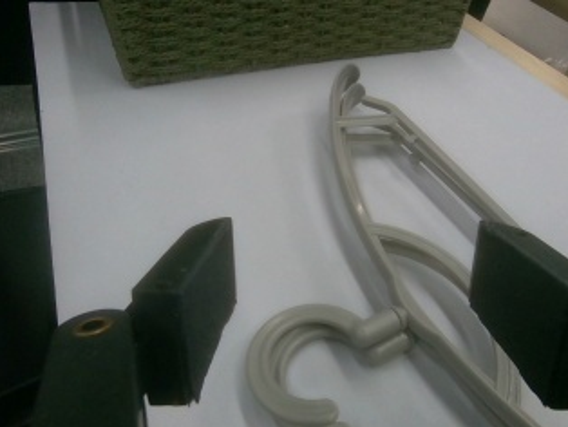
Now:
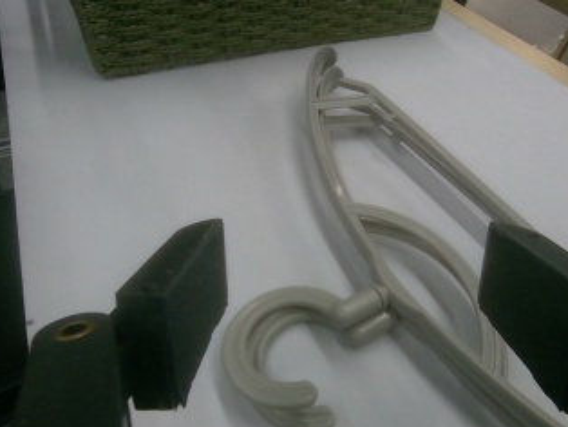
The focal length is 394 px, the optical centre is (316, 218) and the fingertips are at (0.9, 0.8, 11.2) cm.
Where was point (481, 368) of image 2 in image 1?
[492, 390]
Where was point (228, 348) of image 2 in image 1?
[253, 362]
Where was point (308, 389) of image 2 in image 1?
[329, 408]
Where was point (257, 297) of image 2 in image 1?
[280, 313]
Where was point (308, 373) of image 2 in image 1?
[327, 390]
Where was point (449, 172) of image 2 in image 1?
[467, 195]
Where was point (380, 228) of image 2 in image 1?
[400, 249]
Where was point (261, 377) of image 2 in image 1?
[283, 392]
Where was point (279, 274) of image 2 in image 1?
[301, 290]
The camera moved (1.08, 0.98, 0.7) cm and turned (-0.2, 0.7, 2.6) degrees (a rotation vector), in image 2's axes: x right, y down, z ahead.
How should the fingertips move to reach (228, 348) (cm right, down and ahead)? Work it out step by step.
In image 1: (253, 362)
Lens distortion: small
With the camera's turn undone = (253, 362) rotated by (0.2, -0.7, -2.6) degrees = (255, 364)
Disparity in x = 255 - 228 = 27 px
Pixels from centre = 255 - 316 = -61 px
Depth = (focal length × move right - pixels from centre × move ahead) / disparity = (394 × 1.08 - (-61) × 0.7) / 27 = (425.52 - (-42.7)) / 27 = 468.22 / 27 = 17.3 cm
Right of the camera = (x - centre x) × depth / focal length = (228 - 316) × 17.3 / 394 = -3.9 cm
Down from the camera = (y - centre y) × depth / focal length = (348 - 218) × 17.3 / 394 = 5.7 cm
From the fingertips = (right, down, depth) - fingertips = (-3.9, 5.7, 17.3) - (0.9, 0.8, 11.2) = (-4.8, 4.9, 6.1) cm
If I closed now, would that point be between the fingertips? no
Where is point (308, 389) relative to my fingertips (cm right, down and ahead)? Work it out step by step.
In image 1: (329, 408)
Lens distortion: small
With the camera's turn undone = (329, 408) rotated by (0.2, -0.7, -2.6) degrees = (333, 406)
Disparity in x = 333 - 308 = 25 px
Pixels from centre = 333 - 316 = 17 px
Depth = (focal length × move right - pixels from centre × move ahead) / disparity = (394 × 1.08 - 17 × 0.7) / 25 = (425.52 - 11.9) / 25 = 413.62 / 25 = 16.5 cm
Right of the camera = (x - centre x) × depth / focal length = (308 - 316) × 16.5 / 394 = -0.3 cm
Down from the camera = (y - centre y) × depth / focal length = (389 - 218) × 16.5 / 394 = 7.2 cm
From the fingertips = (right, down, depth) - fingertips = (-0.3, 7.2, 16.5) - (0.9, 0.8, 11.2) = (-1.2, 6.4, 5.3) cm
If I closed now, would that point be between the fingertips? no
